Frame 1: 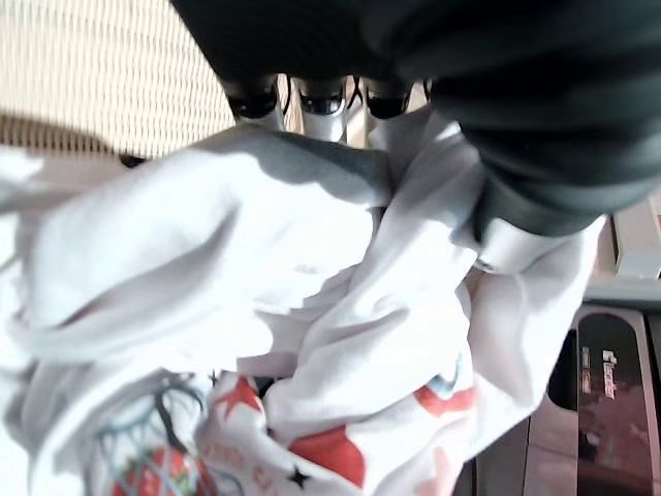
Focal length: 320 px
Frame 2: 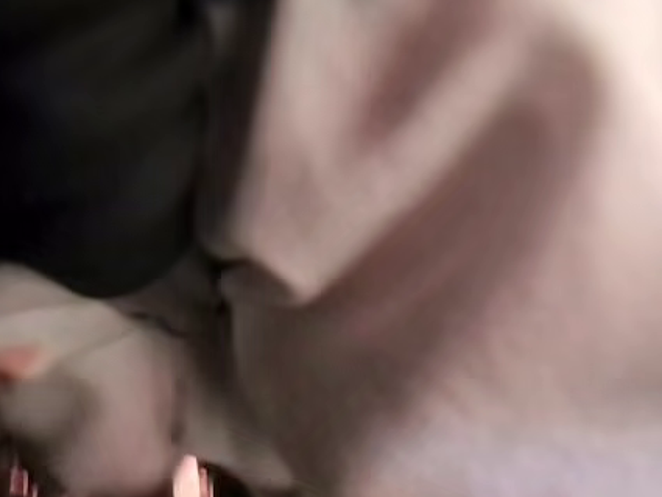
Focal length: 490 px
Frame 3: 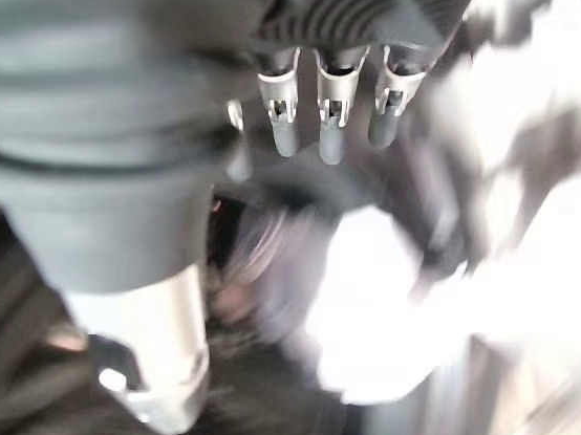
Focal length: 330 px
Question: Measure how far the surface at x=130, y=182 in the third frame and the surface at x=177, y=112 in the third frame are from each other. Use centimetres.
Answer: 1.4 centimeters

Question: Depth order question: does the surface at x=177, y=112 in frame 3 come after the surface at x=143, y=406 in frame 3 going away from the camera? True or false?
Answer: false

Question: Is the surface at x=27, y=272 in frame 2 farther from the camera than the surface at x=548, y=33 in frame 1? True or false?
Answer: true

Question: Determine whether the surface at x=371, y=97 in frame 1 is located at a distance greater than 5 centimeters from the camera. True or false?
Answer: true

